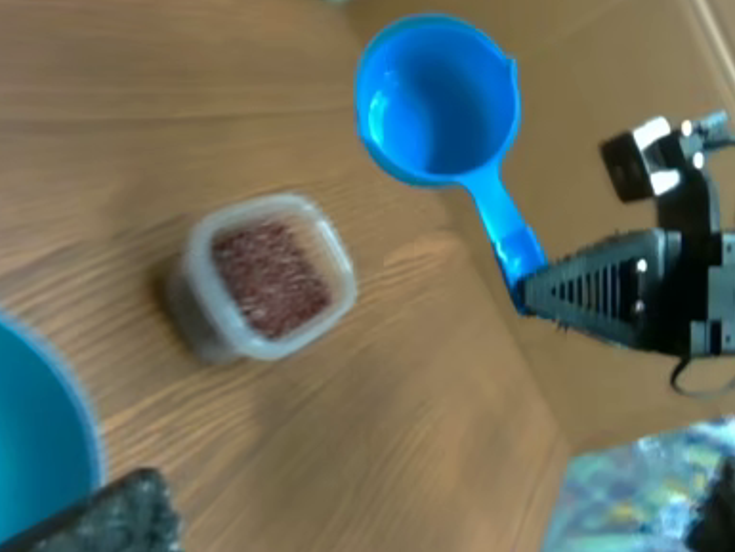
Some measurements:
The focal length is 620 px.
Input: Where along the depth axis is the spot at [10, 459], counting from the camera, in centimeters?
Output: The camera is 31.6 centimeters from the spot at [10, 459].
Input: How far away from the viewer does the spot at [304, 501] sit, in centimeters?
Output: 52.0 centimeters or so.
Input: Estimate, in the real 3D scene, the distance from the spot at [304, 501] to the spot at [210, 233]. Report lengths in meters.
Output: Best guess: 0.231 meters.
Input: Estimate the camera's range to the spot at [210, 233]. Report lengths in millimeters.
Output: Looks like 462 millimeters.
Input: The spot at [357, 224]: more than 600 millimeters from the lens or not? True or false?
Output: True
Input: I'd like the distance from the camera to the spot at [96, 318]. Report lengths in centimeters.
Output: That's 44.8 centimeters.
